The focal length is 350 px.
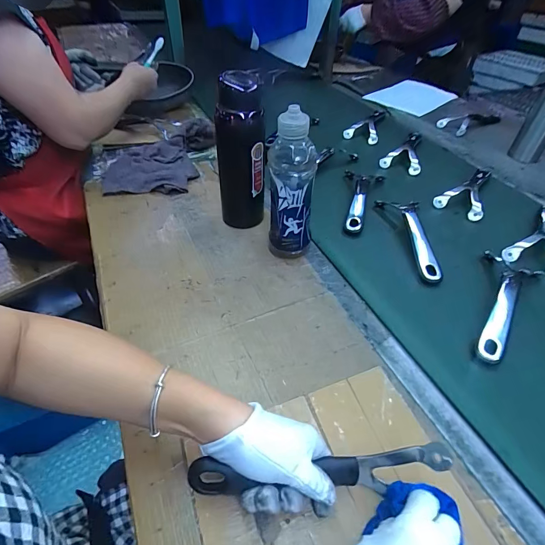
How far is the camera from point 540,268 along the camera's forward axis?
56.0 centimetres

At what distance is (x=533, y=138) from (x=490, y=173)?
0.585 ft

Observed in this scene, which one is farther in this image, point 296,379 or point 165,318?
point 165,318

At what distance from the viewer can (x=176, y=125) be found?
86.9cm

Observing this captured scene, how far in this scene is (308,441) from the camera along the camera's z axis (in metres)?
0.31

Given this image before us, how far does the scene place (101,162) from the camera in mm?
793

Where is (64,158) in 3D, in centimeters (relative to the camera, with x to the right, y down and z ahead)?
(-42.7, -23.4, 71.8)

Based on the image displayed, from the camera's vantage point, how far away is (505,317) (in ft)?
1.52

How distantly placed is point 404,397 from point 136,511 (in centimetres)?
30.3

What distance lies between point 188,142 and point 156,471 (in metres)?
0.69

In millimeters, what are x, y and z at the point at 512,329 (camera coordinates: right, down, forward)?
(313, 75, 457)

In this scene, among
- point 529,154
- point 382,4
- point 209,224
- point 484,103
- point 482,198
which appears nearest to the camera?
point 209,224

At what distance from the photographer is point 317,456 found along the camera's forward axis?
1.043 ft

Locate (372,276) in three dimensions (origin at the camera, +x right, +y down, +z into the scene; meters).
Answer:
(0.157, 0.006, 0.553)

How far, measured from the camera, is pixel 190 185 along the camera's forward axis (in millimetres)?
734

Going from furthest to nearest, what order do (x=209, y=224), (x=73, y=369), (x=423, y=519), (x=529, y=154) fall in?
(x=529, y=154) → (x=209, y=224) → (x=73, y=369) → (x=423, y=519)

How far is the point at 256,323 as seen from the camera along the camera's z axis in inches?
19.18

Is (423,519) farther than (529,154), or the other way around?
(529,154)

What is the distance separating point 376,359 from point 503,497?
6.90 inches

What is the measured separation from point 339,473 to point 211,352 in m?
0.20

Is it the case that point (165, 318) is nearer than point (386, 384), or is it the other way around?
point (386, 384)

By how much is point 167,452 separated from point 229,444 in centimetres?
12.2

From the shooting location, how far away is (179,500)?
1.097 ft
